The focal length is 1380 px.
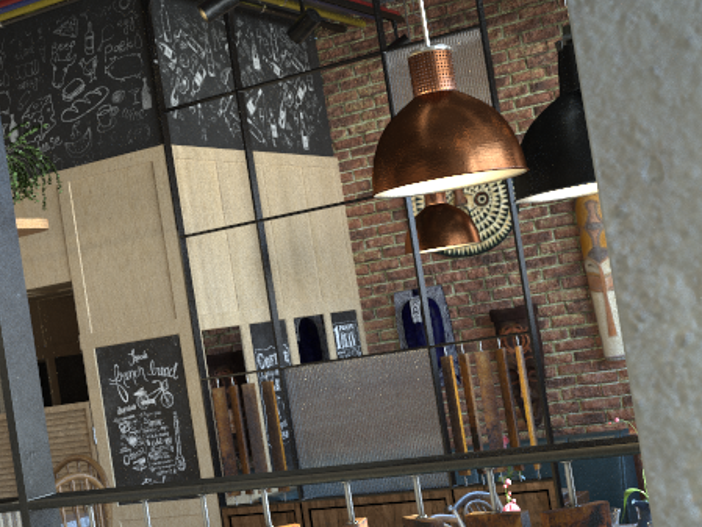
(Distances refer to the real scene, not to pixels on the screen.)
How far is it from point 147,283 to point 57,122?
3.10 ft

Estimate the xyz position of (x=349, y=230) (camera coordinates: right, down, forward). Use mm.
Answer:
(-15, -187, 7924)

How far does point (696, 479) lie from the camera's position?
1.02 meters

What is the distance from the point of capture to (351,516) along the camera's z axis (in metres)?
1.31

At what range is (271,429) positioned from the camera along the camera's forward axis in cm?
616

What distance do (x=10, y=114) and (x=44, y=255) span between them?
2.40 feet

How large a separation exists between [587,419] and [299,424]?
6.29ft

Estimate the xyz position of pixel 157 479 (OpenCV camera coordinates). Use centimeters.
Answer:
(-91, 102, 643)

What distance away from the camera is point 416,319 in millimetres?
7630

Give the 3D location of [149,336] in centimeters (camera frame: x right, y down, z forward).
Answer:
(-95, 35, 642)

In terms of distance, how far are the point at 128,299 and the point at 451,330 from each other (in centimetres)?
198

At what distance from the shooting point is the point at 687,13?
3.32 feet

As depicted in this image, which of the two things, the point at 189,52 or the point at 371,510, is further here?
the point at 189,52

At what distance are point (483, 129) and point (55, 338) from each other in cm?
525

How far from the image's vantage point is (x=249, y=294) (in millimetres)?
6831

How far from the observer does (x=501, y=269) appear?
24.7 ft

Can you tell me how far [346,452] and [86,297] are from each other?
1.53m

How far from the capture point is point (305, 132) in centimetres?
768

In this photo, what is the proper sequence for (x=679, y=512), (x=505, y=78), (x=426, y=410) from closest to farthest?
1. (x=679, y=512)
2. (x=426, y=410)
3. (x=505, y=78)

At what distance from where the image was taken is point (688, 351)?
1.02 meters

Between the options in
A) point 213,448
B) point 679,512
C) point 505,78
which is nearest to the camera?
point 679,512

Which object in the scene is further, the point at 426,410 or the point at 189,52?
the point at 189,52

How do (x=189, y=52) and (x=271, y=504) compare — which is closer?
(x=271, y=504)
